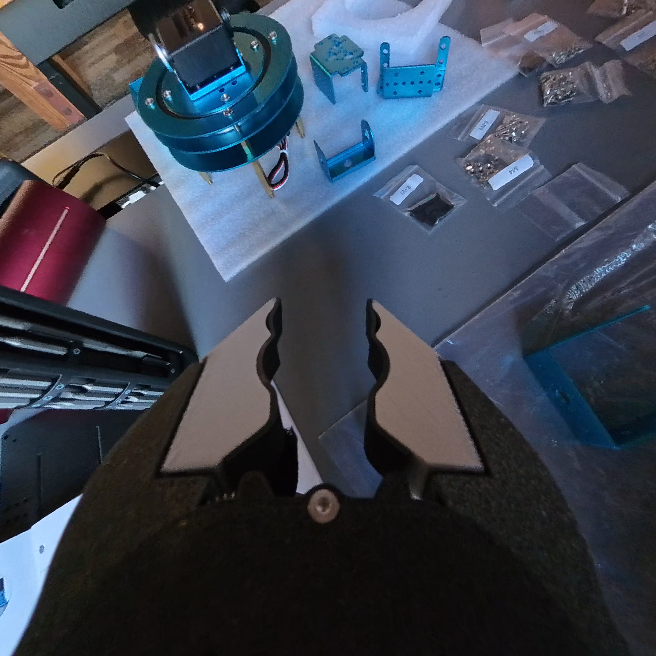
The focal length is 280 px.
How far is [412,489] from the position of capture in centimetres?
6.6

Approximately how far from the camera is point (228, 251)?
24.0 cm

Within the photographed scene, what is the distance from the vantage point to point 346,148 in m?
0.25

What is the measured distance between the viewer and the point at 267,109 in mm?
187

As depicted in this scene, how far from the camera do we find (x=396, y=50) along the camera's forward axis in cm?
26.2

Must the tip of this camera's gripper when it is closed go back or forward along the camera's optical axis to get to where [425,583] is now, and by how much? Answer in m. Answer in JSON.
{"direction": "back", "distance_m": 0.110}

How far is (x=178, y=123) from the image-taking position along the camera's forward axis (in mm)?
188

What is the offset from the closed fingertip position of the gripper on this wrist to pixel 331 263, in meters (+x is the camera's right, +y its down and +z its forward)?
(0.003, -0.037, 0.069)

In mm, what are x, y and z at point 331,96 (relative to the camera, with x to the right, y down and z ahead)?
(3, -220, 261)

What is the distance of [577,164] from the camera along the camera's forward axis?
203 mm

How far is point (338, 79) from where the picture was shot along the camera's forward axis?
27.3 cm

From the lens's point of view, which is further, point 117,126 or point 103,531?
point 117,126

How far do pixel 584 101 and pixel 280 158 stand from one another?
0.809 ft

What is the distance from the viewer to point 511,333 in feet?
0.59

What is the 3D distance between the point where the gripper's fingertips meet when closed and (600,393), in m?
0.17

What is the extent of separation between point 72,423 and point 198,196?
0.745 ft

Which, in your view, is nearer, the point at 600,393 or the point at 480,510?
the point at 480,510

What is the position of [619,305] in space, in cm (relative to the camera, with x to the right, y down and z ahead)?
(18.1, -1.4, 17.1)

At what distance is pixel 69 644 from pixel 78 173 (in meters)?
0.44

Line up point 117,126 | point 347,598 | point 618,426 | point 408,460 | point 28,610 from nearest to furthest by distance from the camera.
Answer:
point 347,598, point 408,460, point 618,426, point 28,610, point 117,126

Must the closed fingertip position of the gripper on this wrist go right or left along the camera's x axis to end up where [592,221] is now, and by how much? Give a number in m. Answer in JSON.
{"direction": "right", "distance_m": 0.182}

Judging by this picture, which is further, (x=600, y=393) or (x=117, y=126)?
(x=117, y=126)

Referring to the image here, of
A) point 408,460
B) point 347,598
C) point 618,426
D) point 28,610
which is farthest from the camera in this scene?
point 28,610

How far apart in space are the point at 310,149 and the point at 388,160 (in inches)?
2.95

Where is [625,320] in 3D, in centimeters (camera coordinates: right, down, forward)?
(18.2, -0.5, 16.8)

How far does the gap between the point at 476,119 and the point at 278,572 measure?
0.32 m

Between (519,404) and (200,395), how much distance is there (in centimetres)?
17.9
